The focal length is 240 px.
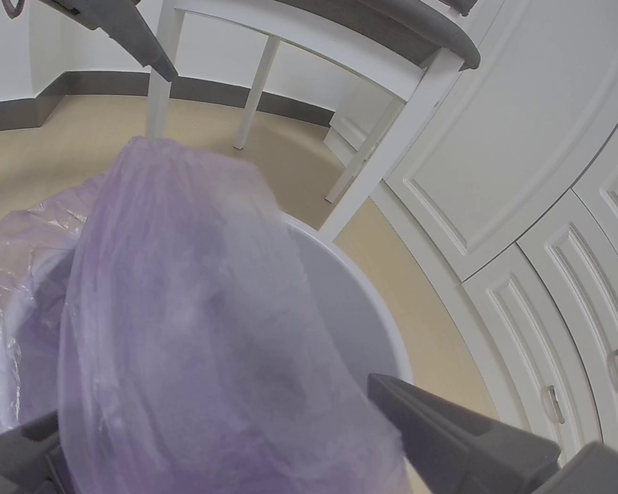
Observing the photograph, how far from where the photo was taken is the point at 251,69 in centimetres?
87.1

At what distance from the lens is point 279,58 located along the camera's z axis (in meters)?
0.88

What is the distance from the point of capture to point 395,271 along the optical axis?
67.3 centimetres

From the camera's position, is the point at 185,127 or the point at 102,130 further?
the point at 185,127

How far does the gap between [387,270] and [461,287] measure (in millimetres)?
224

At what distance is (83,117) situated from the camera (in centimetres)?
49.2

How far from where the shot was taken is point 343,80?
3.550ft

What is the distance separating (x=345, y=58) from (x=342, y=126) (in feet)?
2.62

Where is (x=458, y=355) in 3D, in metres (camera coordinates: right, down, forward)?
(0.409, 0.276, 0.587)

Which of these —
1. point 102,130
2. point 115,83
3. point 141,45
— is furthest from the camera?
point 115,83

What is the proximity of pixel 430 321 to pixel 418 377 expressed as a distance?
0.18 metres

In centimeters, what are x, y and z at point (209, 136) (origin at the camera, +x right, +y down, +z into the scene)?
(-30.2, -36.0, 70.1)

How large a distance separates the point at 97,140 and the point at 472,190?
998mm

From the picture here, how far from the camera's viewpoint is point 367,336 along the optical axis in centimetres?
16.9

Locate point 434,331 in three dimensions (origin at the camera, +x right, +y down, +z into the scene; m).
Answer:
(0.328, 0.209, 0.595)

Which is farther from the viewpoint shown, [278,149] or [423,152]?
[278,149]

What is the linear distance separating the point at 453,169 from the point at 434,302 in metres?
0.37

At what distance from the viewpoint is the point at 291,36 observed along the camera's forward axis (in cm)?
22.1

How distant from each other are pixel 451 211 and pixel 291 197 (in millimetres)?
446

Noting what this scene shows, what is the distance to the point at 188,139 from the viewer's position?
2.102ft

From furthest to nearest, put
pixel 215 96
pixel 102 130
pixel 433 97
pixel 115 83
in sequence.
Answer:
pixel 215 96 > pixel 115 83 > pixel 102 130 > pixel 433 97

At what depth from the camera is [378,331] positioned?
0.544 ft

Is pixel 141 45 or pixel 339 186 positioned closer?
pixel 141 45
